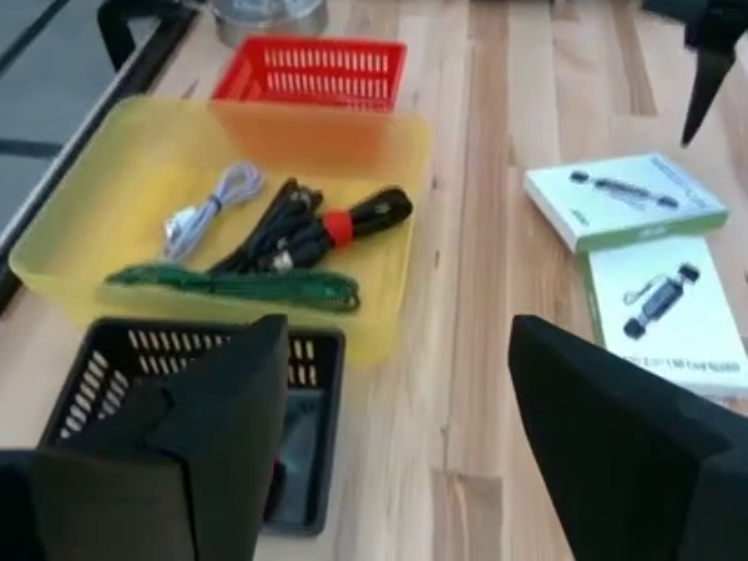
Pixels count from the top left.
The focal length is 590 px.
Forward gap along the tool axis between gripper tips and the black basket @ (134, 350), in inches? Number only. 8.6
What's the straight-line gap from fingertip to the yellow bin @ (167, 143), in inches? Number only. 17.1
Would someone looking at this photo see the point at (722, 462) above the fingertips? no
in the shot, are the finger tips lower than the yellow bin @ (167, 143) yes
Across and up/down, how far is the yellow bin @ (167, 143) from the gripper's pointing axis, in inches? 6.6 left / 1.5 down
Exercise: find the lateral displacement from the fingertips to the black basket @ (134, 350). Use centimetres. 14.4 left
